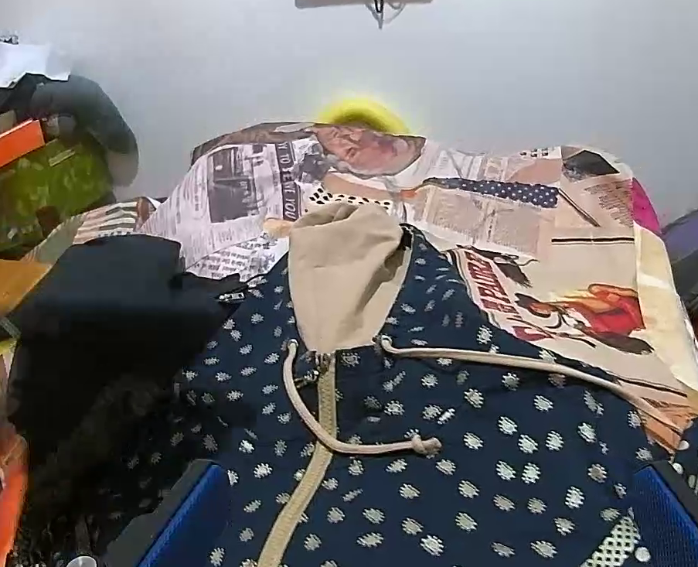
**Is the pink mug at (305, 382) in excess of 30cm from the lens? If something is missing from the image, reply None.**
None

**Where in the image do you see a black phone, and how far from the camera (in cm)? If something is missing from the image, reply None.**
None

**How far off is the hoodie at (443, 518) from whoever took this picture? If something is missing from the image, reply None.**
22.3cm

